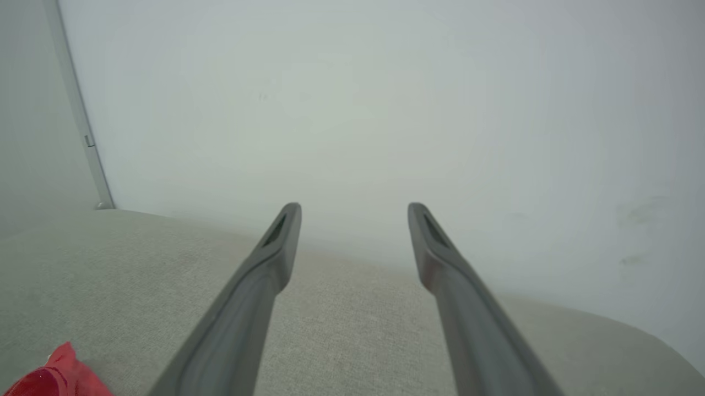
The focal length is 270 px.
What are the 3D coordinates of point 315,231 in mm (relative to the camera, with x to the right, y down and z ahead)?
(-87, 89, 661)

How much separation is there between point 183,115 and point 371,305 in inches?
26.34

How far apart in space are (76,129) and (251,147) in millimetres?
631

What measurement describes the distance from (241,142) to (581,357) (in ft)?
2.35

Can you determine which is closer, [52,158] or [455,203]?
[455,203]

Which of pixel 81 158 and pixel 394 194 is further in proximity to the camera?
pixel 81 158

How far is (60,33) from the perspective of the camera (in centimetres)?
70.9

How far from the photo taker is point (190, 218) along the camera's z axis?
80.3 centimetres

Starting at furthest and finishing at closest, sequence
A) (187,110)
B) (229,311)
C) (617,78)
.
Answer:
(187,110), (617,78), (229,311)

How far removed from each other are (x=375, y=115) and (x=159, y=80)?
22.78 inches

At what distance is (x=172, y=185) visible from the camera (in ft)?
2.58

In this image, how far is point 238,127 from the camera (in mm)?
642

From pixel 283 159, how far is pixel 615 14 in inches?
24.76

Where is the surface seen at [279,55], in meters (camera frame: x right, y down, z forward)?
(-0.147, -0.290, 0.552)

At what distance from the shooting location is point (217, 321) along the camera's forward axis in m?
0.06

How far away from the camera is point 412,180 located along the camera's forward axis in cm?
54.3

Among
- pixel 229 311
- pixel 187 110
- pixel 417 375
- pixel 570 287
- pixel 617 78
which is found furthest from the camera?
pixel 187 110

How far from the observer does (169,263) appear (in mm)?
404

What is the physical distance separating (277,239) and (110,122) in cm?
102.2

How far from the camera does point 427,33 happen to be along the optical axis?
0.46 m

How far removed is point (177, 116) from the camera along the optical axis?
0.70 m

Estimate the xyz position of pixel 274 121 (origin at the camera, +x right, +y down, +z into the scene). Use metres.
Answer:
(-0.172, -0.167, 0.605)

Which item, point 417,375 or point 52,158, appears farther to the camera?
point 52,158
